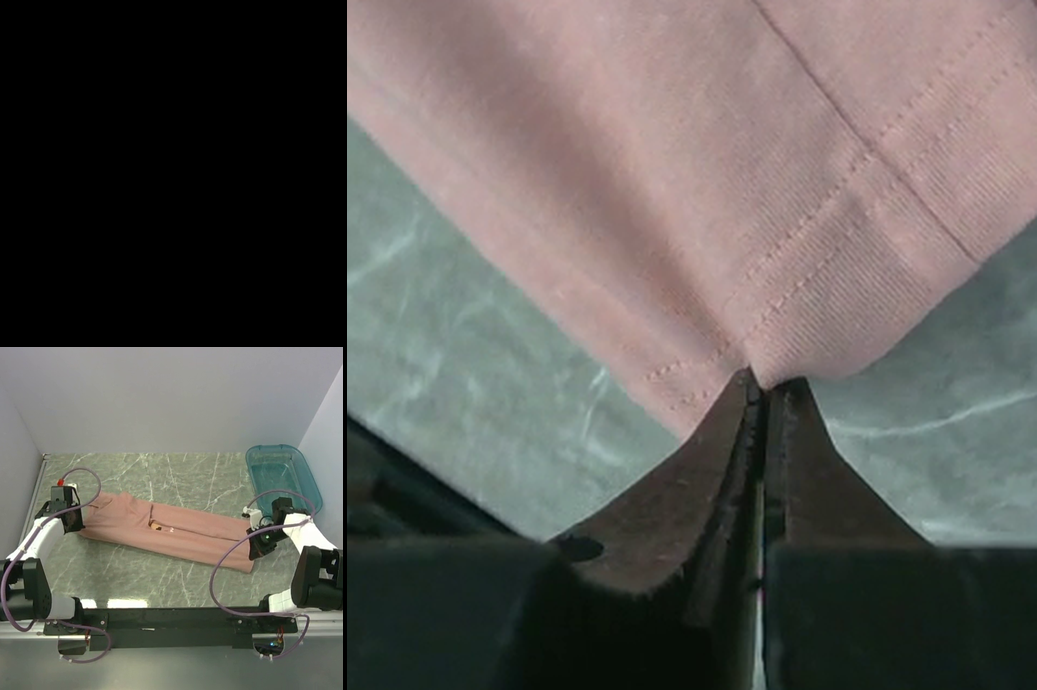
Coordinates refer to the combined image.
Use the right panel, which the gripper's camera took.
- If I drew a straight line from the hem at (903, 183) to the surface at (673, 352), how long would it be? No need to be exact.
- 6 centimetres
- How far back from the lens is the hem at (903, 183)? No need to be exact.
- 15 centimetres
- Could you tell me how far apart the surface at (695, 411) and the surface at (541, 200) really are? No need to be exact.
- 6 centimetres
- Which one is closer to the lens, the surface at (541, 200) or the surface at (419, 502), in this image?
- the surface at (541, 200)
